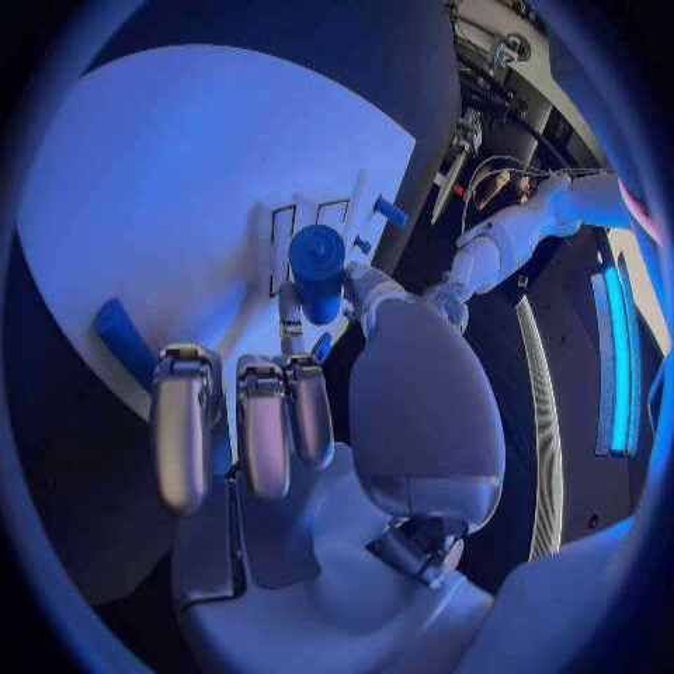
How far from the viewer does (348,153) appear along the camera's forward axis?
0.13 metres

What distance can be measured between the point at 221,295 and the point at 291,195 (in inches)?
2.77

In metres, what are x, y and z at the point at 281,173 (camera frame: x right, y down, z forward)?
(-0.030, -0.079, 0.096)

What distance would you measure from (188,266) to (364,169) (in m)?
0.17

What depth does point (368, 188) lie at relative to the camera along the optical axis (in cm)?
18.9

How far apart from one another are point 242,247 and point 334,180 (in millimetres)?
91

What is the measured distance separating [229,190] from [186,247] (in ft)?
0.10

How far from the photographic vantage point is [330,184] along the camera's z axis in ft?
0.45

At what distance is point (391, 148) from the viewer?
0.18 meters

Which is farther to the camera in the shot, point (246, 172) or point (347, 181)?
point (347, 181)

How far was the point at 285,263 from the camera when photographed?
129mm

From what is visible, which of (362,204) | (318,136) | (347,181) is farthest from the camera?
(362,204)

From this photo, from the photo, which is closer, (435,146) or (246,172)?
(246,172)

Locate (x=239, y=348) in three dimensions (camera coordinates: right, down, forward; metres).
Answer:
(-0.081, 0.009, 0.153)

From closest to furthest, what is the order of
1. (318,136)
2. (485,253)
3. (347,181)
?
(318,136), (347,181), (485,253)

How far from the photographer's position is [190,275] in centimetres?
8.2

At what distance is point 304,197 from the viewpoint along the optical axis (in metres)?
0.12

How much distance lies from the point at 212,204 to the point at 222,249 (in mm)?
23

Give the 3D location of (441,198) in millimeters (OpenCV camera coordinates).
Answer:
(907, -910, 1245)

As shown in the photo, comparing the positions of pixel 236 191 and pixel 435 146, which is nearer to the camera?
pixel 236 191

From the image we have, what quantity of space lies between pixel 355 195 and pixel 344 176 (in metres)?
0.04

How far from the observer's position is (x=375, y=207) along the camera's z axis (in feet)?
0.71

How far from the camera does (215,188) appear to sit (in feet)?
0.23
